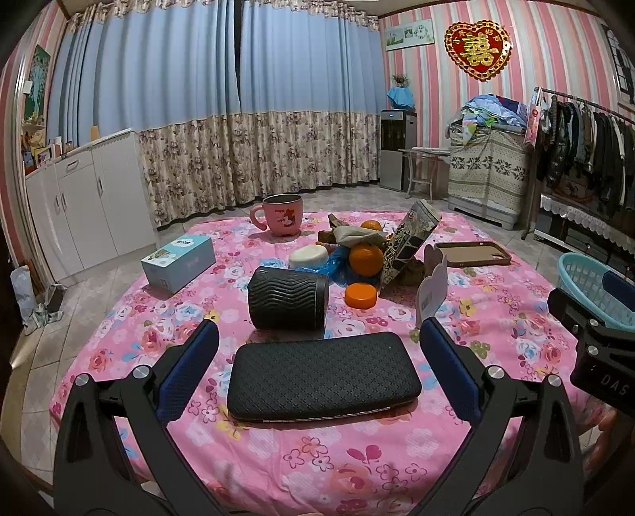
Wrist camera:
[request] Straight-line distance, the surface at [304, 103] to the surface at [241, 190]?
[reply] Roughly 1.179 m
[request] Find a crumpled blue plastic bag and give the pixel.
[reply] [337, 266]
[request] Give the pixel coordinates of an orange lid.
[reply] [360, 295]
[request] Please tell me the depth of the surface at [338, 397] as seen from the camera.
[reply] Roughly 0.157 m
